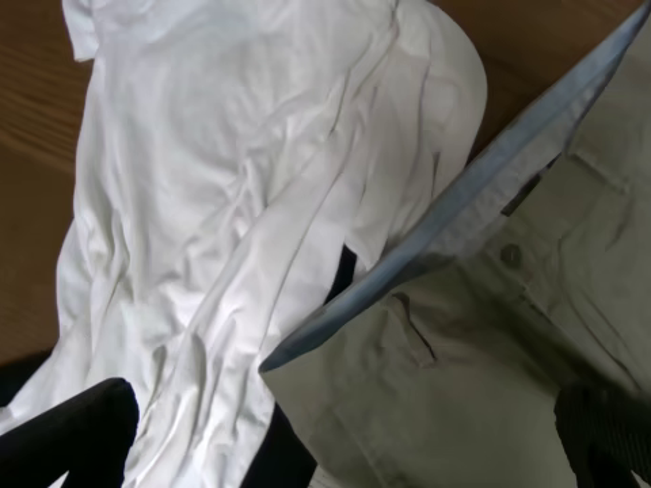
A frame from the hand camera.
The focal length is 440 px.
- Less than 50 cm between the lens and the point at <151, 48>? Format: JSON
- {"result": true}
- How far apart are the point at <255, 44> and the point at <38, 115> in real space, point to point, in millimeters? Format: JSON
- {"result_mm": 189}
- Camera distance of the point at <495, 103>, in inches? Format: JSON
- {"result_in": 13.2}
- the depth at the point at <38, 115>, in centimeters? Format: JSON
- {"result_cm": 36.8}
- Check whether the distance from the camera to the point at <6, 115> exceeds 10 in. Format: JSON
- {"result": true}
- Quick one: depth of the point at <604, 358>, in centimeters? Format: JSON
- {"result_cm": 28.6}
